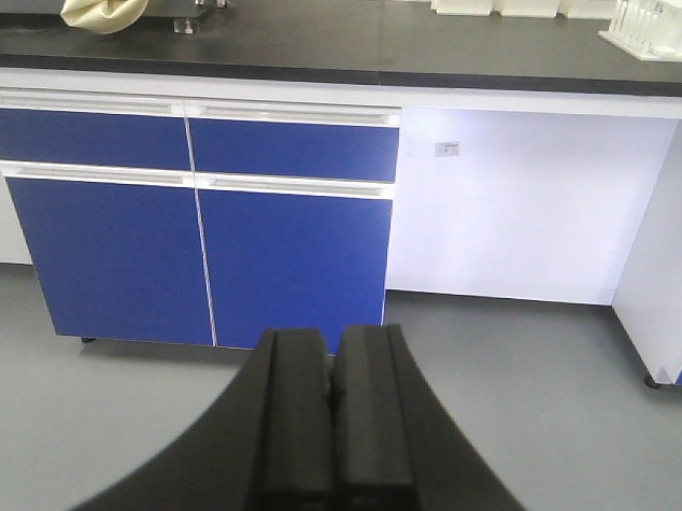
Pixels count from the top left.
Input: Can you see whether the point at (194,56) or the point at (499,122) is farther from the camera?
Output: the point at (499,122)
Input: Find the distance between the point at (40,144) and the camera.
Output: 1013 mm
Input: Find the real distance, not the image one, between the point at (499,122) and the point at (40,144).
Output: 993 mm
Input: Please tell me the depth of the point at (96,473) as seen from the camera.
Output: 1068 mm
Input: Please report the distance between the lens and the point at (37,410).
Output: 1183 mm
